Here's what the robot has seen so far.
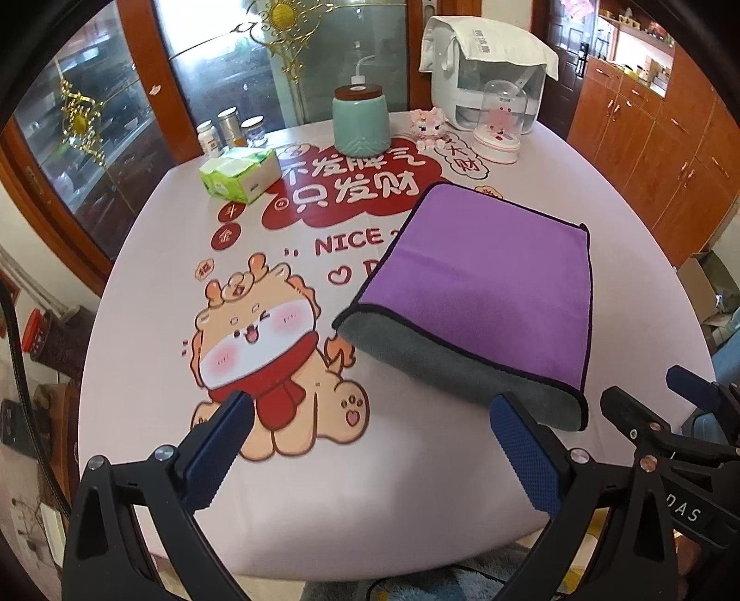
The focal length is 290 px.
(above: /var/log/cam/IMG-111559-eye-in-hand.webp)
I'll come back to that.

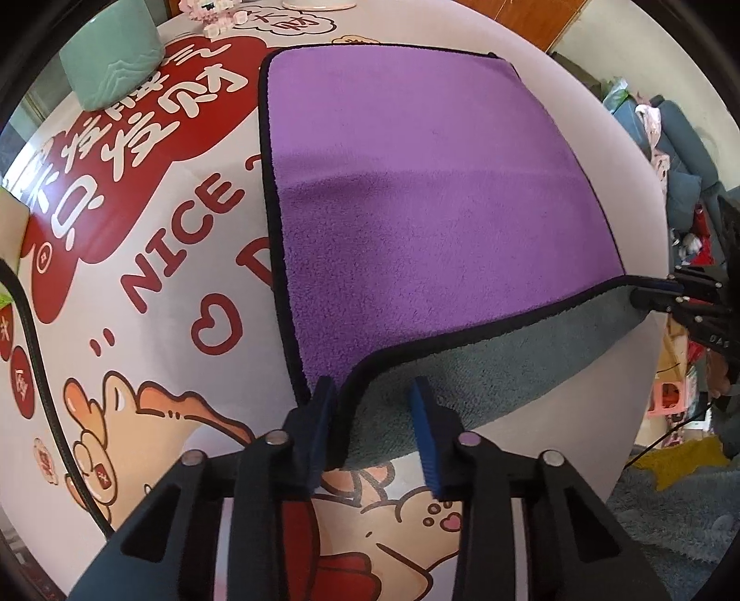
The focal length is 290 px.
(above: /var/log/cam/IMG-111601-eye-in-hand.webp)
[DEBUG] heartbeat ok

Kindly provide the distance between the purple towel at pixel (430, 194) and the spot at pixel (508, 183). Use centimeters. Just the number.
6.9
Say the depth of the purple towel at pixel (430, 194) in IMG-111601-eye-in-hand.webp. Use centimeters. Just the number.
15.9
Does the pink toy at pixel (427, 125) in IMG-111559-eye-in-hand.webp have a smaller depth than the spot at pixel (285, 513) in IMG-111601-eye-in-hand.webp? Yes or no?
No
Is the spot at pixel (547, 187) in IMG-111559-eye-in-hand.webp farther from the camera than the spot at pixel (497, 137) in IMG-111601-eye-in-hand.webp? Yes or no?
Yes
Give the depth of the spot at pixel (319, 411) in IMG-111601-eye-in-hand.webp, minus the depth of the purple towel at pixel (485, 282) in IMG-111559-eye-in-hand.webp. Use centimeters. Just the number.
-23.9
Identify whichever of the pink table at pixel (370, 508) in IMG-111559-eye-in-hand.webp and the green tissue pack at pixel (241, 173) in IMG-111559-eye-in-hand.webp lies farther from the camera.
green tissue pack
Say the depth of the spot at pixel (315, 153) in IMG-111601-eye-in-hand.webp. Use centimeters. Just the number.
15.1
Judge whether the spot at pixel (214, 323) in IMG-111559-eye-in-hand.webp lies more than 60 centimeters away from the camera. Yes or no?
No
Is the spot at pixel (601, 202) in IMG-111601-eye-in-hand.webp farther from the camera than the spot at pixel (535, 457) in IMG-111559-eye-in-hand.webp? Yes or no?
Yes
